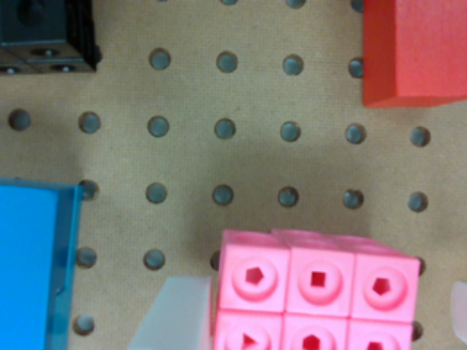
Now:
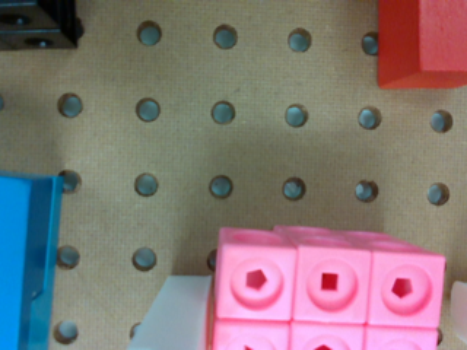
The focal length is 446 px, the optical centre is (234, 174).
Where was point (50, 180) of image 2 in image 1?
[72, 189]
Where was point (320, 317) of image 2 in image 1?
[309, 309]
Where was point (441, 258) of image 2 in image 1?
[416, 261]
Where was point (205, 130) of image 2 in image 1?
[208, 144]
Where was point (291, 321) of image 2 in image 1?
[284, 313]
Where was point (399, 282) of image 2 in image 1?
[379, 281]
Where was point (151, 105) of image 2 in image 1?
[161, 122]
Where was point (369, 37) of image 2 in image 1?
[356, 61]
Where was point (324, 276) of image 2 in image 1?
[314, 274]
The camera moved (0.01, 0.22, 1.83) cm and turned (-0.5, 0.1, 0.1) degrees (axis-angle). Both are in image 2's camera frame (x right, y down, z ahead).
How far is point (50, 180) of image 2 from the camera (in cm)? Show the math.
Same point in image 1: (72, 189)
Lens distortion: small
With the camera's turn undone = (72, 189) rotated by (0.5, -0.1, -0.1) degrees = (71, 185)
Shift in x = 71 - 50 = 21 px
Pixels from centre = 71 - 234 = -163 px
Depth = (focal length * move right - pixels from centre * move ahead) / shift = (446 * 0.01 - (-163) * 1.83) / 21 = (4.46 - (-298.29)) / 21 = 302.75 / 21 = 14.4 cm
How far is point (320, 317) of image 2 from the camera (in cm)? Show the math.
Same point in image 1: (309, 309)
Lens distortion: small
With the camera's turn undone = (309, 309) rotated by (0.5, -0.1, -0.1) degrees = (308, 305)
Shift in x = 308 - 320 = -12 px
Pixels from centre = 308 - 234 = 74 px
Depth = (focal length * move right - pixels from centre * move ahead) / shift = (446 * 0.01 - 74 * 1.83) / (-12) = (4.46 - 135.42) / (-12) = -130.96 / (-12) = 10.9 cm
